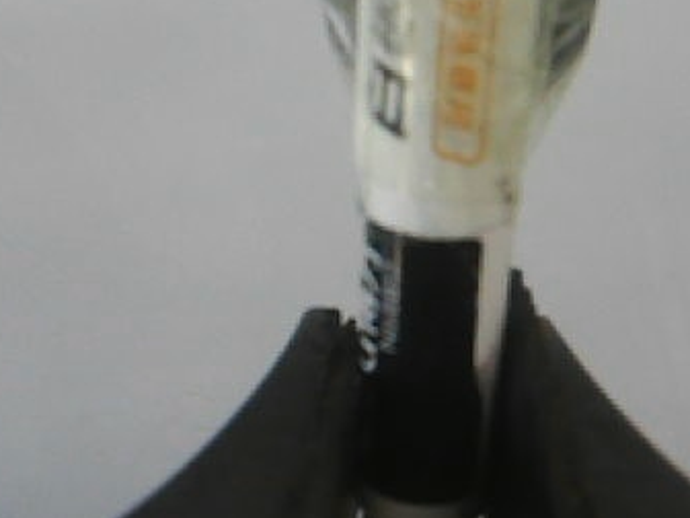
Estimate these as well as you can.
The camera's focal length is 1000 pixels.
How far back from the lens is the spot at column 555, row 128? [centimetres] The spot at column 555, row 128 has a depth from the camera of 29.8 centimetres.
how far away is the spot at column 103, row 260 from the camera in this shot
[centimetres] The depth of the spot at column 103, row 260 is 30.4 centimetres.
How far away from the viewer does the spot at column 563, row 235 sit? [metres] The camera is separated from the spot at column 563, row 235 by 0.308 metres.
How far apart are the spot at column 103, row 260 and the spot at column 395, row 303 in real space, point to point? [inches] The spot at column 103, row 260 and the spot at column 395, row 303 are 8.4 inches apart.
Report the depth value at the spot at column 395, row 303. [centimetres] The spot at column 395, row 303 sits 10.5 centimetres from the camera.
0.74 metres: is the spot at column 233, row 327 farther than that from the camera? No
